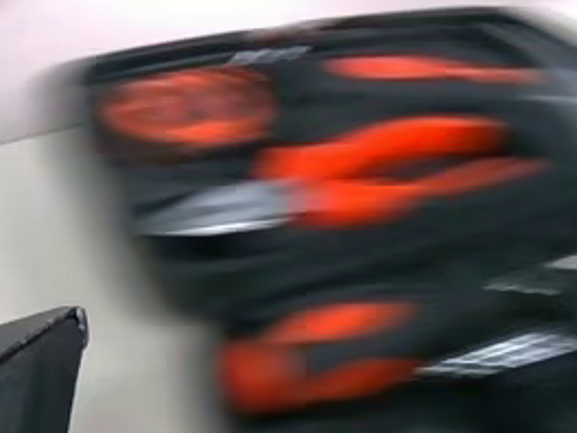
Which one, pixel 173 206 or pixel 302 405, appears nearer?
pixel 302 405

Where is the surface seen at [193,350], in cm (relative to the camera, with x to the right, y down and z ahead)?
(-2.8, 4.0, 25.3)

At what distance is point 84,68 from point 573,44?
8.45 inches

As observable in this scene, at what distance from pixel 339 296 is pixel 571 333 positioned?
0.071 metres

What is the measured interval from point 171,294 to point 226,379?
0.041 m

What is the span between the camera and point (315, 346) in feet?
0.743

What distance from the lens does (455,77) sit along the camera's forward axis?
35.2 centimetres

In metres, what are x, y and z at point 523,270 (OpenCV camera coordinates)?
(0.073, 0.017, 0.267)

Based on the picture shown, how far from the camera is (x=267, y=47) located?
35.3 centimetres

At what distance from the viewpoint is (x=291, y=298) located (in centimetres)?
24.4

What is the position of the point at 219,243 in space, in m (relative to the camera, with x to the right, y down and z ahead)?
(-0.021, 0.009, 0.265)

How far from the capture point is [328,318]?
0.236 m

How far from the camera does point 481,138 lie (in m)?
0.326

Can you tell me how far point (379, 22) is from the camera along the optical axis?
37.8 centimetres

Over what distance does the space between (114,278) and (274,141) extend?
0.075 metres

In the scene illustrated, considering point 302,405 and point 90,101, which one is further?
point 90,101

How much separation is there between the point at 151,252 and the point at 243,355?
0.049m

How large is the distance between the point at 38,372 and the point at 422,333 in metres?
0.161

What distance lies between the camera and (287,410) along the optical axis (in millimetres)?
222

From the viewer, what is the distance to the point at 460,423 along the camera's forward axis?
224 millimetres

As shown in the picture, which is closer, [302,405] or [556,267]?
[302,405]
